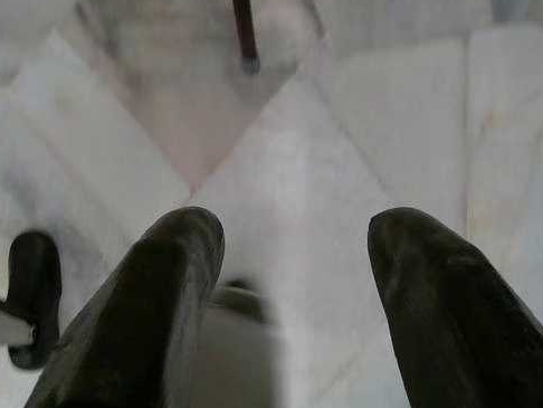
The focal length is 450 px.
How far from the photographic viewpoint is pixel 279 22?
628 mm

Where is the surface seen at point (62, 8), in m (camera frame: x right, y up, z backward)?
(-0.297, 0.278, -0.623)

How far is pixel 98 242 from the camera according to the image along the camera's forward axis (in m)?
0.620

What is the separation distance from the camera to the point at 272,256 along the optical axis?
2.041 ft

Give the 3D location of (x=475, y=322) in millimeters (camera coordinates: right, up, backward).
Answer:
(28, -16, -62)

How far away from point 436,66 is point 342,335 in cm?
39.9

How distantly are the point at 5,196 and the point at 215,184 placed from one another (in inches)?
11.63

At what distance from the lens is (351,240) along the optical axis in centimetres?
62.5

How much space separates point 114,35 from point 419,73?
1.424 ft

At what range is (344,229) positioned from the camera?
62.5cm

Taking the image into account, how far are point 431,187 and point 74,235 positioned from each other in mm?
503

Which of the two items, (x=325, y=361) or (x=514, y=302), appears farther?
(x=325, y=361)

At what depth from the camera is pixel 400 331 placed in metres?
0.077

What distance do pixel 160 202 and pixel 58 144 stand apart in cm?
16.6

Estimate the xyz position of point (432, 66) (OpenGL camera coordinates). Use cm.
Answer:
(22.8, 19.4, -63.3)

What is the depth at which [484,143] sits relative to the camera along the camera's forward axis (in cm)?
63.4

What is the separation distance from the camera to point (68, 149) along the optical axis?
62.1 cm

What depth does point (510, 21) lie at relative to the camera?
638 millimetres

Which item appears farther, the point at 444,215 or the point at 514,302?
the point at 444,215

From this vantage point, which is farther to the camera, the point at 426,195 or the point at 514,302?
the point at 426,195

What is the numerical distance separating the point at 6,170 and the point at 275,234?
388 millimetres
